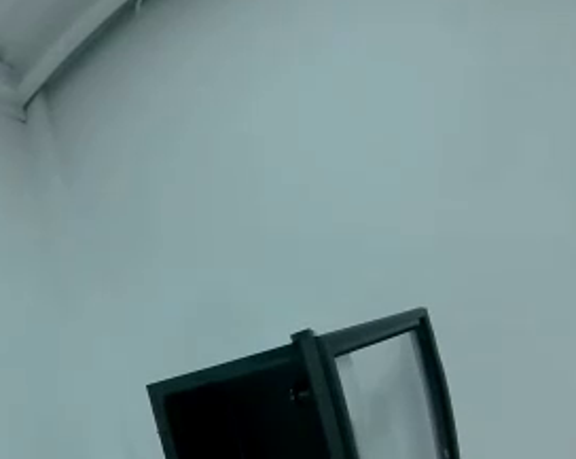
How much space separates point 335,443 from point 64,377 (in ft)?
3.339

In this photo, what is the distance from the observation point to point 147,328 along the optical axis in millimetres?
989

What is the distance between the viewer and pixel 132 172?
1.163 meters

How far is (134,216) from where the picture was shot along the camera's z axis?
111.2 centimetres

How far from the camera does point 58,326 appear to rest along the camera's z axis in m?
0.969

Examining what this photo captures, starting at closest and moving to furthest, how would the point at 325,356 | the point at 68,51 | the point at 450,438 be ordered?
the point at 325,356, the point at 450,438, the point at 68,51

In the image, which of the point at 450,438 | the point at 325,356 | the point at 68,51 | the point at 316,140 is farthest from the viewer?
the point at 68,51

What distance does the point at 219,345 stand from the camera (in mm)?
934

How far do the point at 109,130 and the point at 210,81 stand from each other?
0.472m

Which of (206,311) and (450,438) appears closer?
(450,438)

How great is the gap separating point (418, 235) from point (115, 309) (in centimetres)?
100.9

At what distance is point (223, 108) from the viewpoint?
1138 millimetres

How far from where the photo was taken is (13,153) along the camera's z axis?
3.859ft

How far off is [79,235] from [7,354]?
0.577 metres

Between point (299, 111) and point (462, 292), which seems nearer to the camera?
point (462, 292)

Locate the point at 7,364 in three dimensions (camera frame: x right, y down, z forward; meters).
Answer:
(-0.897, 0.397, 0.704)

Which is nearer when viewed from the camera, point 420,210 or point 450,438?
point 450,438

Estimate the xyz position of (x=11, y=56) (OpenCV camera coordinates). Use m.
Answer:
(-1.268, -1.030, 1.257)

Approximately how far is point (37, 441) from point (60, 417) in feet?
0.429

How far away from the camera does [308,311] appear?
91.5cm

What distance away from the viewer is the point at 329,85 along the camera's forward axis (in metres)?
1.069

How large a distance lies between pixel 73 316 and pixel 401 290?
1.158 m

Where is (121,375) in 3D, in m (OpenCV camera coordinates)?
(-0.582, 0.514, 0.961)
